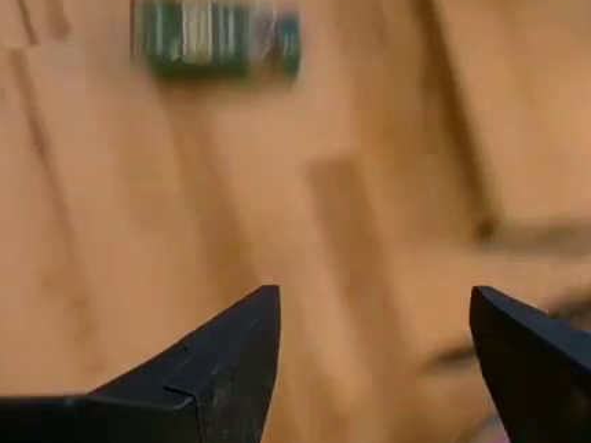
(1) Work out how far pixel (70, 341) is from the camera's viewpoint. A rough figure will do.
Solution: ~12 inches
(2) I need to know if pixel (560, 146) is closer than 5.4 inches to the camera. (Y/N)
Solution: N
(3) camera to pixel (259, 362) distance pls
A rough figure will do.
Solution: ~3 inches
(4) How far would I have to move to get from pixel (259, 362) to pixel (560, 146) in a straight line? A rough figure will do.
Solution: ~12 inches
